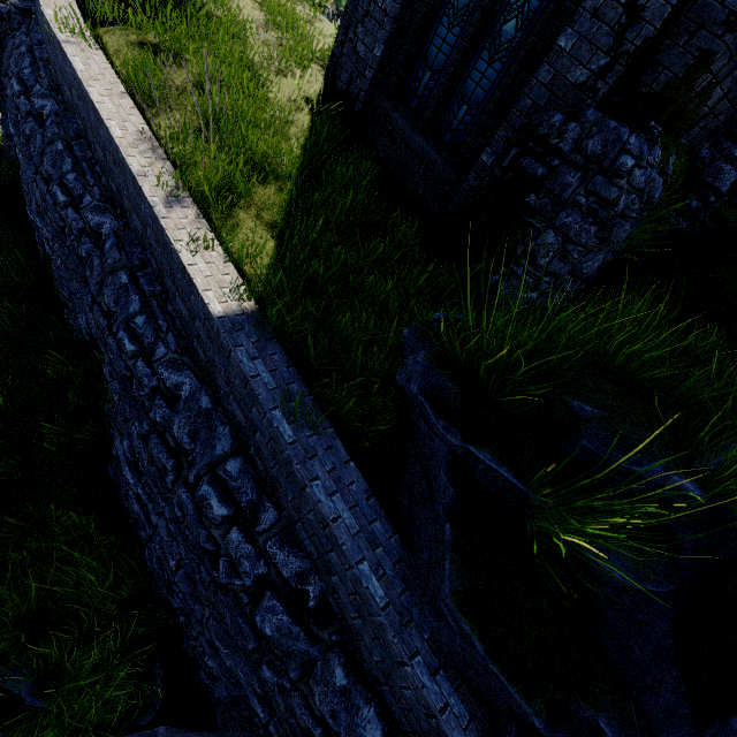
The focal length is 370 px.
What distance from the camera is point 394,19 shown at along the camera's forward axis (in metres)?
6.15

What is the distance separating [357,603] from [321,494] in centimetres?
93

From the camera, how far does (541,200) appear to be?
492cm

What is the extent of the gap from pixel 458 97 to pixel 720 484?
20.7 feet

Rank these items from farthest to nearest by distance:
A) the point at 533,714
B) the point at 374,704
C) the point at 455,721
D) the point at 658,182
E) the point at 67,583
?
1. the point at 67,583
2. the point at 658,182
3. the point at 374,704
4. the point at 455,721
5. the point at 533,714

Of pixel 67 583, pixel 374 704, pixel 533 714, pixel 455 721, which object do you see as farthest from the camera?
pixel 67 583

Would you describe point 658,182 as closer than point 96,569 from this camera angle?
Yes

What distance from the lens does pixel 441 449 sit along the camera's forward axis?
3.20 m

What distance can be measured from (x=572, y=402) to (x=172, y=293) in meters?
4.45

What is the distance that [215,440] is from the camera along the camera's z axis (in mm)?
4055

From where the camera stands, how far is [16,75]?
6.38m

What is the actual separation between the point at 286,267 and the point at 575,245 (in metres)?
3.80

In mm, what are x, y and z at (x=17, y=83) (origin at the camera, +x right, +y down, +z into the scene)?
(-5921, -4813, 6223)

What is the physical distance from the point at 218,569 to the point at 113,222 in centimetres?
478

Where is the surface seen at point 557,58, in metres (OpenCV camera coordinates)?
(2.39, -3.91, 4.64)

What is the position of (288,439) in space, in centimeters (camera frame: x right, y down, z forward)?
(-72, 63, 330)

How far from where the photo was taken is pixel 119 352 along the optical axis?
4.69 meters

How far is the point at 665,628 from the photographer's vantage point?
2455 millimetres

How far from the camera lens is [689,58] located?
3.97 m

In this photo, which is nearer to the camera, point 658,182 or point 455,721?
point 455,721

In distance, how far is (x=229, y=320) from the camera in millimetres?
3760

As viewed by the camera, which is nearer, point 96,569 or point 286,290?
point 286,290

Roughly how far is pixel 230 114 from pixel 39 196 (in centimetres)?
355
